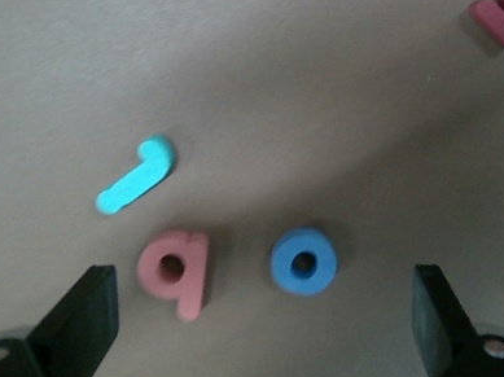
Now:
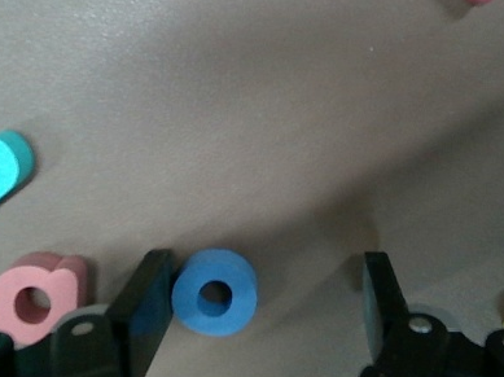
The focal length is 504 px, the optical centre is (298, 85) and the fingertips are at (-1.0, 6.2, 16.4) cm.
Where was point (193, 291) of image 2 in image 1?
[288, 261]
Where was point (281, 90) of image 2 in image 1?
[361, 108]
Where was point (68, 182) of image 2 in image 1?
[199, 174]
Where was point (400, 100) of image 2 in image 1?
[450, 117]
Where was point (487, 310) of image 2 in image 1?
out of view
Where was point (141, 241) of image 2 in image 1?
[251, 221]
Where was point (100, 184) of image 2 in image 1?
[223, 177]
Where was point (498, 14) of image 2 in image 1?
out of view
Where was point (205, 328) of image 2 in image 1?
[296, 289]
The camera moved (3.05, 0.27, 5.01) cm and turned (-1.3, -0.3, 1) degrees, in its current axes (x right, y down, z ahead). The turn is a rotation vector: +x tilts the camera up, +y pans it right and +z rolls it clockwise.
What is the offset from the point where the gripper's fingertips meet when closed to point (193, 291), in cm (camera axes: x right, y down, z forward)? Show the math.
Same point in image 1: (288, 261)
Lens distortion: small
Corrected for the turn = (288, 261) rotated by (1.3, 0.3, -1) degrees = (294, 248)
Disparity in x = 294 − 193 = 101 px
Pixels from centre = 294 − 298 = -4 px
Depth = (focal length × move right − pixels from centre × move ahead) ÷ disparity = (504 × 3.05 − (-4) × 5.01) ÷ 101 = (1537.2 − (-20.04)) ÷ 101 = 1557.24 ÷ 101 = 15.4 cm
Right of the camera = (x − centre x) × depth ÷ focal length = (193 − 298) × 15.4 ÷ 504 = -3.2 cm
Down from the camera = (y − centre y) × depth ÷ focal length = (291 − 85) × 15.4 ÷ 504 = 6.3 cm
Offset = (right, down, depth) − fingertips = (-3.2, 6.3, 15.4) − (-1.0, 6.2, 16.4) = (-2.2, 0.1, -1.0) cm
Would closing now pinch that exact spot? maybe
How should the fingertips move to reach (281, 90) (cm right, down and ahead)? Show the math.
Same point in image 1: (361, 108)
Lens distortion: small
Corrected for the turn = (361, 108) rotated by (1.3, 0.3, -1) degrees = (364, 95)
Disparity in x = 364 − 281 = 83 px
Pixels from centre = 364 − 298 = 66 px
Depth = (focal length × move right − pixels from centre × move ahead) ÷ disparity = (504 × 3.05 − 66 × 5.01) ÷ 83 = (1537.2 − 330.66) ÷ 83 = 1206.54 ÷ 83 = 14.5 cm
Right of the camera = (x − centre x) × depth ÷ focal length = (281 − 298) × 14.5 ÷ 504 = -0.5 cm
Down from the camera = (y − centre y) × depth ÷ focal length = (90 − 85) × 14.5 ÷ 504 = 0.1 cm
Offset = (right, down, depth) − fingertips = (-0.5, 0.1, 14.5) − (-1.0, 6.2, 16.4) = (0.5, -6.1, -1.9) cm
Would closing now pinch that exact spot? no
